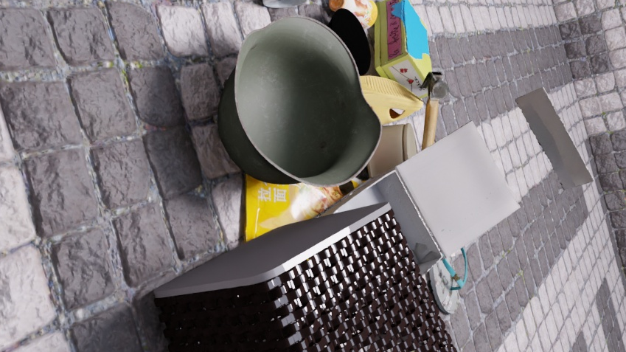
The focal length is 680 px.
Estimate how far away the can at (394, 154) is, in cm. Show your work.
Edge pixels: (366, 169), (416, 136)
Physical size ≈ 10.8 cm
Apparent size = sqrt((416 - 366)^2 + (169 - 136)^2) = 60 px
Depth = focal length * physical size / apparent size = 680 * 10.8 / 60 = 122.4 cm
